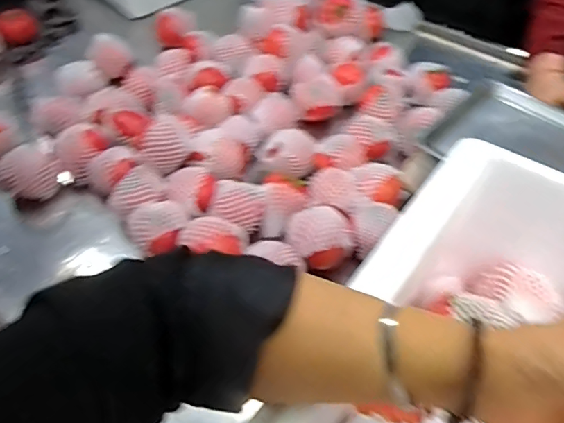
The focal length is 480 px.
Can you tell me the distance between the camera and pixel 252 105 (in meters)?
0.886

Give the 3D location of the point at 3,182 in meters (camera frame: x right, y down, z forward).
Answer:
(-0.432, -0.046, 0.754)

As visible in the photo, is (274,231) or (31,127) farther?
(31,127)

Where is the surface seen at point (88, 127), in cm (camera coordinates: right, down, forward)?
(-32.2, -14.0, 80.4)

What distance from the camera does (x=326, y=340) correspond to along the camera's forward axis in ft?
0.829

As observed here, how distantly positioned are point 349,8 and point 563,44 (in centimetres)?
43.1

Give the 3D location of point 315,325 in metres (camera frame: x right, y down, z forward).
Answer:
(0.018, 0.061, 0.256)

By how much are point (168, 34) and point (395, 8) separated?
1.776ft

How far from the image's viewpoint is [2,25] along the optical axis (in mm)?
1065

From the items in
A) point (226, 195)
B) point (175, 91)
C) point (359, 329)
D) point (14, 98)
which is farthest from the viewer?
point (14, 98)

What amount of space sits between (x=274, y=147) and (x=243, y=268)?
0.501m

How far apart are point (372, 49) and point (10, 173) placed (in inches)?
28.37

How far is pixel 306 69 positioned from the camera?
0.968 metres

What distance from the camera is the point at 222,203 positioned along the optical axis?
2.281 feet

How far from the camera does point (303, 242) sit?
63.8cm

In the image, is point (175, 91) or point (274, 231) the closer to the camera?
point (274, 231)

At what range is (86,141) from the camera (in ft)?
2.571

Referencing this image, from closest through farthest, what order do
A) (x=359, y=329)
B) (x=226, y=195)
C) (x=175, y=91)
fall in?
(x=359, y=329) < (x=226, y=195) < (x=175, y=91)

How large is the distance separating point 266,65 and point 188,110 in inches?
8.11

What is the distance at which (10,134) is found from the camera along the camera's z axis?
83.5 centimetres

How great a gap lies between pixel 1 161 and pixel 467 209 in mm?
677

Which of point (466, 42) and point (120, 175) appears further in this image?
point (466, 42)

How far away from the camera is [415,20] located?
1179mm
